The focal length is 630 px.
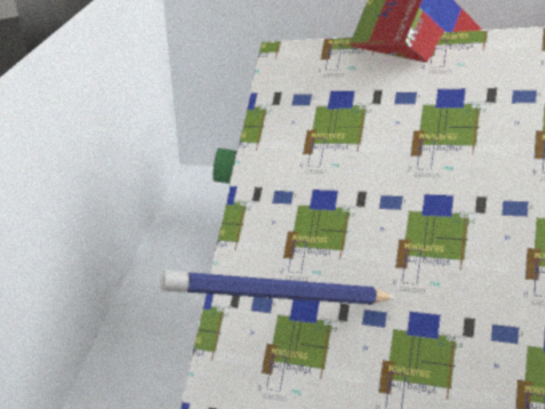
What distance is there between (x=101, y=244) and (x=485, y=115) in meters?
0.29

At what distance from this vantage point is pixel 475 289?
0.920ft

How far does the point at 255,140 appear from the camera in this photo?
0.35m

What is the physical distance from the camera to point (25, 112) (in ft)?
1.15

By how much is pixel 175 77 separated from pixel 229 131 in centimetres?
7.6

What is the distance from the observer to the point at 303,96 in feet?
1.16

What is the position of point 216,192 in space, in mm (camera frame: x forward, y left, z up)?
(641, 57, 12)

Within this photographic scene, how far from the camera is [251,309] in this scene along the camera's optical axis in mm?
318

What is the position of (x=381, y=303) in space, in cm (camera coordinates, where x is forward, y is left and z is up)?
(29.4, -5.2, -4.7)

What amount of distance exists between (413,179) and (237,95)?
1.159ft

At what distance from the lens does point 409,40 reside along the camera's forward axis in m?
0.32

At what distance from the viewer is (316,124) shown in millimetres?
343

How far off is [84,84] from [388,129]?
214mm

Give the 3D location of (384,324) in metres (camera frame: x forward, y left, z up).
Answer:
(0.290, -0.052, -0.056)

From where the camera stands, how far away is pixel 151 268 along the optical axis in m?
0.54

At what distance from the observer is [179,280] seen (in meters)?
0.26
